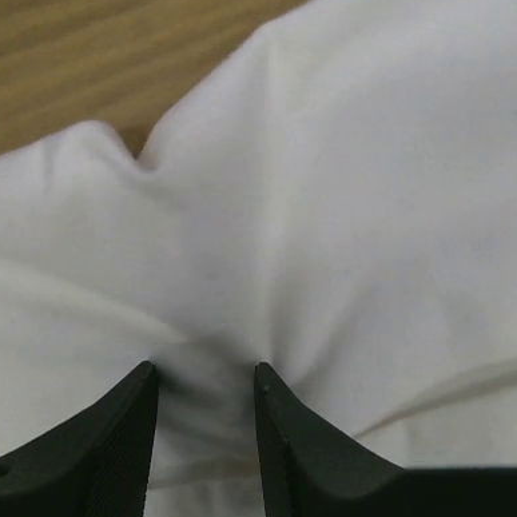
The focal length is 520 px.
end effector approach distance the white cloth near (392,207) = 2.5 centimetres
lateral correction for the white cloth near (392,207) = right
